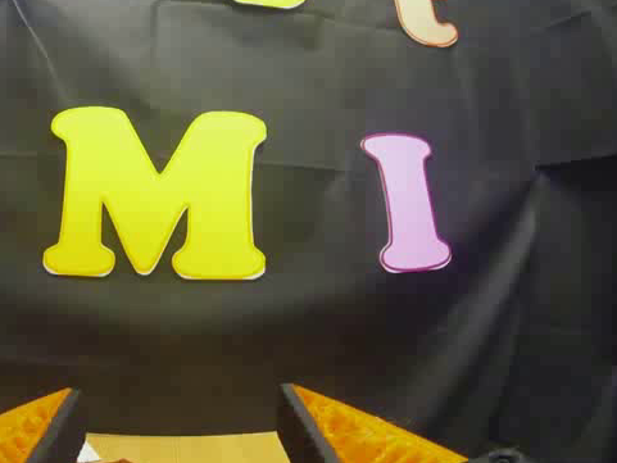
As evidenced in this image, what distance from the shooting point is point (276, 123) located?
70.4 cm

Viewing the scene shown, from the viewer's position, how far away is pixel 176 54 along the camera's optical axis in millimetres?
645

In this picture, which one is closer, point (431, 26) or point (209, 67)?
point (209, 67)

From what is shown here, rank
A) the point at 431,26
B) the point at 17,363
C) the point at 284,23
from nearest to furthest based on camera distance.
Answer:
the point at 17,363 < the point at 284,23 < the point at 431,26

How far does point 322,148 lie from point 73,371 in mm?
619

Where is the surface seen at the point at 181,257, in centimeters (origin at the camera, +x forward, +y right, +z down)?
(62.5, -19.8, 4.7)

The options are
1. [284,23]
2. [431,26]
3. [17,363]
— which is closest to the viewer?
[17,363]

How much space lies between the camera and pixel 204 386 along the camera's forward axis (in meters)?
0.640

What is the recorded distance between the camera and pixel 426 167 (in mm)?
824

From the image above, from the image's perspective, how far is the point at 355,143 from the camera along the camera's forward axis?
762 mm

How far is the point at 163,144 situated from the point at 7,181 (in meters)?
0.279

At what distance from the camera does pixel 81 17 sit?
57.4 centimetres

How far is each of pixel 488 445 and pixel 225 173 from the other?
3.614ft

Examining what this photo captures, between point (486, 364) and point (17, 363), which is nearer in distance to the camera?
point (17, 363)

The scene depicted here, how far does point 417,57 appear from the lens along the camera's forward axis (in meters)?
0.853

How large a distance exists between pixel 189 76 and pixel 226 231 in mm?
315

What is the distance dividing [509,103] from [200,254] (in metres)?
0.882

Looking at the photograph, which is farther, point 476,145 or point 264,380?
point 476,145

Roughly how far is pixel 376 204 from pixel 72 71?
616mm

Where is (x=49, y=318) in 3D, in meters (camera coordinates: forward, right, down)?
(0.549, -0.401, 0.168)

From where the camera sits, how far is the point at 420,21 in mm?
871

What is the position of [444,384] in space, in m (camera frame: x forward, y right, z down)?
(0.843, 0.329, 0.379)

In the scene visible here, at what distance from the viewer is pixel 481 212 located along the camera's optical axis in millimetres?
869
